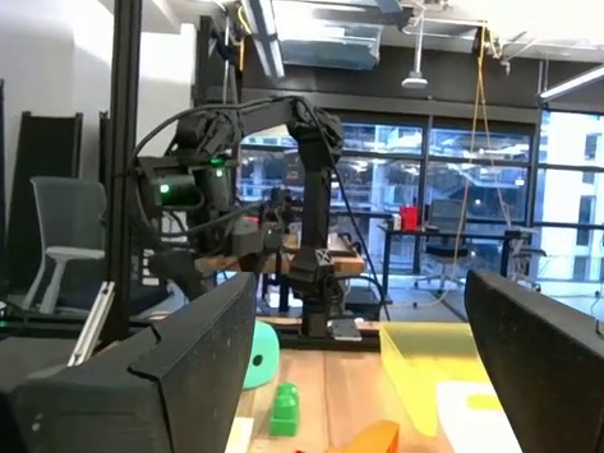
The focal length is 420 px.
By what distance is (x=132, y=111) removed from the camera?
0.74 meters

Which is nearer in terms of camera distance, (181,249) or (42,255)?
(181,249)

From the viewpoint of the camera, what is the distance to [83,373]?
61 mm

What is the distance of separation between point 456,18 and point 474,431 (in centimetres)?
388.9

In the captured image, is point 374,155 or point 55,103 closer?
point 55,103

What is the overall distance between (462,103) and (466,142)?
0.40m

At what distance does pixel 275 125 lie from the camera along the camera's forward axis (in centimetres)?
64.4

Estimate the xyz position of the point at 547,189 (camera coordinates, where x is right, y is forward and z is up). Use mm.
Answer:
(2592, 4224, 392)

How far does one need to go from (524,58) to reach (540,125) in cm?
72.4

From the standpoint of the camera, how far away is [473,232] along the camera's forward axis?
165.03 inches

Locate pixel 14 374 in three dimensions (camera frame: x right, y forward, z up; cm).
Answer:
(-41.5, 63.2, -21.5)

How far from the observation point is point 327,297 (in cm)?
75.3

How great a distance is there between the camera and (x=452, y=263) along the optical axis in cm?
418.8

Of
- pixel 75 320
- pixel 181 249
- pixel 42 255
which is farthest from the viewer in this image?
pixel 42 255

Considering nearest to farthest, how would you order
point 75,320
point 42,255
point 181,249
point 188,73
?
point 181,249, point 75,320, point 42,255, point 188,73

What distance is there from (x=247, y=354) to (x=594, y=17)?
426.7 cm

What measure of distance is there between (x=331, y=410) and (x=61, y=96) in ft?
12.97

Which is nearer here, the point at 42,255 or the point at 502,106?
the point at 42,255

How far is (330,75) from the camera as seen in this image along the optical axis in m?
4.24

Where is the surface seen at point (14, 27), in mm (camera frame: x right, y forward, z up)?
(-2375, 3594, 1653)

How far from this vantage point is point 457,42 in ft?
13.38

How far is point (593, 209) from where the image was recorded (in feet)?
13.82

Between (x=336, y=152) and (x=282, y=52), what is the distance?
361.9 centimetres
